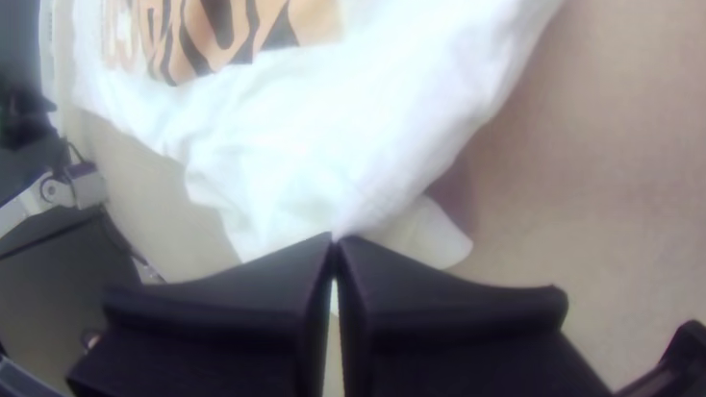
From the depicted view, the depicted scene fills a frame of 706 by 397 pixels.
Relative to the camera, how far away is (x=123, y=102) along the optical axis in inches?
11.33

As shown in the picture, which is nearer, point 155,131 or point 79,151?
point 155,131

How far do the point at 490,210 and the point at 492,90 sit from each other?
5.8cm

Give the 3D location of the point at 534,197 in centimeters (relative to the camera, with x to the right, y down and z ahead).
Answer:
(7.9, 0.2, 12.9)

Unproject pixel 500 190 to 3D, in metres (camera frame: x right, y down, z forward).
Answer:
(0.065, -0.002, 0.136)

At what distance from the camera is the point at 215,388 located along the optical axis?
0.107ft

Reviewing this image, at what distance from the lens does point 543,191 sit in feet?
0.414

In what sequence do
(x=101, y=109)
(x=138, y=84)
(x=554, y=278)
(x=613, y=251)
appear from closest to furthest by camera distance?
(x=613, y=251), (x=554, y=278), (x=138, y=84), (x=101, y=109)

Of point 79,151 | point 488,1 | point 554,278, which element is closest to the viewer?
point 488,1

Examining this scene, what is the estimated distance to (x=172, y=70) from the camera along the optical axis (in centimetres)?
21.3

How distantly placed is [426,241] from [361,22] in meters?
0.103

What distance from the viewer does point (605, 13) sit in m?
0.084

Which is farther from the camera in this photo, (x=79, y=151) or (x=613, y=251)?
(x=79, y=151)

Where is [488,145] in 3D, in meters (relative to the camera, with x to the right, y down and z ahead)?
(0.058, -0.021, 0.132)

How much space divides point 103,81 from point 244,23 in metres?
0.295

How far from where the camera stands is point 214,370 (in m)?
0.035

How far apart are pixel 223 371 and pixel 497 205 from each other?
0.436 feet

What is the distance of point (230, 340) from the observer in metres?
0.039

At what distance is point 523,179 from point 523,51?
0.054 metres

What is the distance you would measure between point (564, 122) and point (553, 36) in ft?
0.114

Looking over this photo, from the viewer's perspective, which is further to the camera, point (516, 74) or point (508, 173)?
point (508, 173)

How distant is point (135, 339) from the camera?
0.037m

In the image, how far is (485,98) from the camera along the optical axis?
108 millimetres
